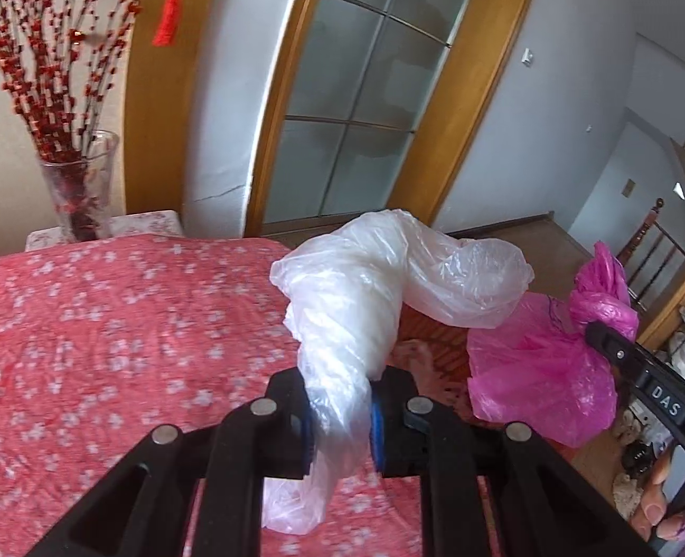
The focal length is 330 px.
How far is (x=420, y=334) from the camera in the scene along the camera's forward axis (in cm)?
45.1

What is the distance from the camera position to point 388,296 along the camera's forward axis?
10.9cm

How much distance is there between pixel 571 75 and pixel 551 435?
244.5 centimetres

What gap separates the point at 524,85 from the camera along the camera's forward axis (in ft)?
4.218

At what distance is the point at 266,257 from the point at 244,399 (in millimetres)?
155

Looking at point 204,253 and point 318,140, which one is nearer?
point 204,253

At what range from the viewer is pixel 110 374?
0.580 ft

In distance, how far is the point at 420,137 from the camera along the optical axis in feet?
4.928

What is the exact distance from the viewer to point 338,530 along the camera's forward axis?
0.155m

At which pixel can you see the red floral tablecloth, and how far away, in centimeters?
(80, 344), 17.9 centimeters

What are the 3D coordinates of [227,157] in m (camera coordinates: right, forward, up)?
(-0.305, 0.780, 0.319)

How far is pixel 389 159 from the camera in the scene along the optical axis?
5.209 ft

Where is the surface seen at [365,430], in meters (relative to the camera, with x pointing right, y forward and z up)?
(0.007, 0.092, -0.047)

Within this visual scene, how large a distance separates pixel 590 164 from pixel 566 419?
446.5 centimetres

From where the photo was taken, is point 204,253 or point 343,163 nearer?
point 204,253

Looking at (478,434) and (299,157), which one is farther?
(299,157)

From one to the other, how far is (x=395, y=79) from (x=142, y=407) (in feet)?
4.886

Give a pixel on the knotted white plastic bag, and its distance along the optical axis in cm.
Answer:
(375, 302), 10.6 cm

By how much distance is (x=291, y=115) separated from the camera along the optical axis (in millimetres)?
1119

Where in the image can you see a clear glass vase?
(80, 185)
